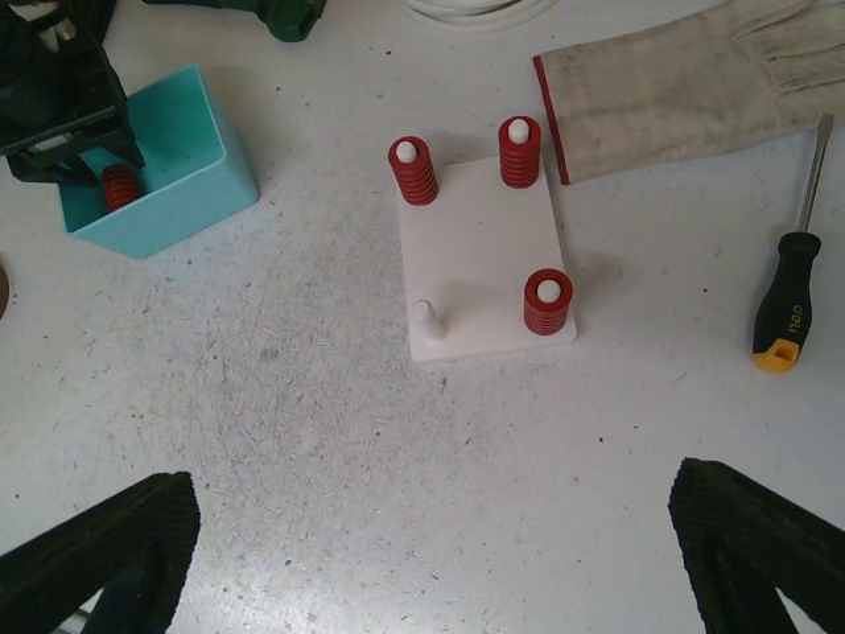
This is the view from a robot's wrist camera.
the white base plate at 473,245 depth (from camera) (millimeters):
397
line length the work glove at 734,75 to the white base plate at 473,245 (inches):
9.4
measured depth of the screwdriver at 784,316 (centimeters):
33.1
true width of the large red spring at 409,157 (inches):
1.1
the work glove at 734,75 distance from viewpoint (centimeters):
38.9
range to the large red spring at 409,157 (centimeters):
36.4
